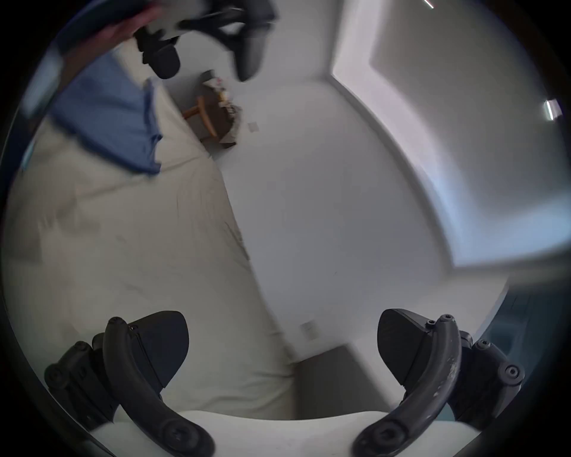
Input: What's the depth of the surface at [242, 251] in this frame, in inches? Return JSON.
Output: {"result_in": 53}
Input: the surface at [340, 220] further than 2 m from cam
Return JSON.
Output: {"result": false}
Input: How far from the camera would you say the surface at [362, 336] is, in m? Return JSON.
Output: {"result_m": 1.24}
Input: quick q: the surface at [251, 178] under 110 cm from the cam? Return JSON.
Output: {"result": false}
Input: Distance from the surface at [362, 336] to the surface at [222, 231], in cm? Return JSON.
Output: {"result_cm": 149}
